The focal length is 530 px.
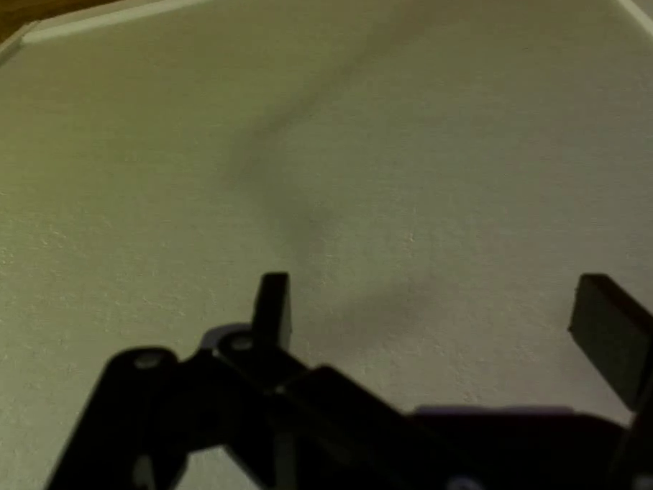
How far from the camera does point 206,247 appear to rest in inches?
21.86

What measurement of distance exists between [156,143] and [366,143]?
319 mm

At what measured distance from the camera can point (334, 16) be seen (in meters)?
0.956

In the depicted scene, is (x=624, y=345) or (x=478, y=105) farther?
(x=478, y=105)

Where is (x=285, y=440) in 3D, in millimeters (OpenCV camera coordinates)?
(-7, 36, 96)

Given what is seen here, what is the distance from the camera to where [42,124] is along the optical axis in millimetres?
921

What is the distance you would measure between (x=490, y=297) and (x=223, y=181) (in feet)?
1.174

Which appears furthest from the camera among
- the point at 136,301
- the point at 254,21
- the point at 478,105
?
the point at 254,21

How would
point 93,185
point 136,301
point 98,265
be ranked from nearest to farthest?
point 136,301
point 98,265
point 93,185

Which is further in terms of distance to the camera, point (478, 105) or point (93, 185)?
point (93, 185)

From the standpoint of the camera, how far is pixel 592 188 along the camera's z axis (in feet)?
1.602

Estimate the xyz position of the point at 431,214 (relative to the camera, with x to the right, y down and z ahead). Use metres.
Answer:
(0.103, -0.029, 0.512)

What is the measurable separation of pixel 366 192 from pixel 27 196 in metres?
0.488

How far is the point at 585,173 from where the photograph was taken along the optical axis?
0.505 metres

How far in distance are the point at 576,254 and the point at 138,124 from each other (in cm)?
65.8

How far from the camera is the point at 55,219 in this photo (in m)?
0.671

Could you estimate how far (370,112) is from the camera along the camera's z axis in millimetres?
680

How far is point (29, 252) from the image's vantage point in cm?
62.9

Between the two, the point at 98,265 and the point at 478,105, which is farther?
the point at 478,105

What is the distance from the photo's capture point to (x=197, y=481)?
0.375m

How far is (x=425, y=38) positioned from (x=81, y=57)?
76.1 cm

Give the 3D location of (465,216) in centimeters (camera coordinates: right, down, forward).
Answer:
(13.3, -2.7, 50.0)

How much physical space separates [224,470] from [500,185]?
1.176 feet
